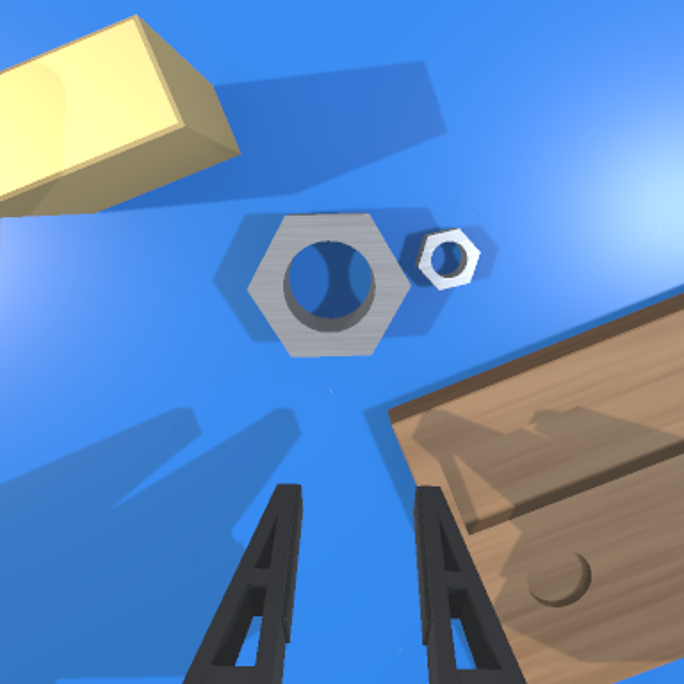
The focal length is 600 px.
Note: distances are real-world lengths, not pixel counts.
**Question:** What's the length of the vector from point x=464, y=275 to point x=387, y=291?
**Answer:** About 26mm.

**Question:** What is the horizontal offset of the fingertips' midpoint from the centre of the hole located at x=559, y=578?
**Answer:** About 85mm.

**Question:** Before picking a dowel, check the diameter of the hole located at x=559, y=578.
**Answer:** About 21mm.

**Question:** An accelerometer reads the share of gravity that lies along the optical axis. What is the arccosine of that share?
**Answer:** About 13 degrees.

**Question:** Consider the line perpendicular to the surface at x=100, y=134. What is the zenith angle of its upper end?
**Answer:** About 0 degrees.

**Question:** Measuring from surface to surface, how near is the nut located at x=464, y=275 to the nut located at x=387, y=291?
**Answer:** About 5mm.

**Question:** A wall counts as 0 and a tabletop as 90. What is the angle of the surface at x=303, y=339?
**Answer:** About 89 degrees.

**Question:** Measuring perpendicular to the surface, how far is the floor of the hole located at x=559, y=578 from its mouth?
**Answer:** About 3mm.

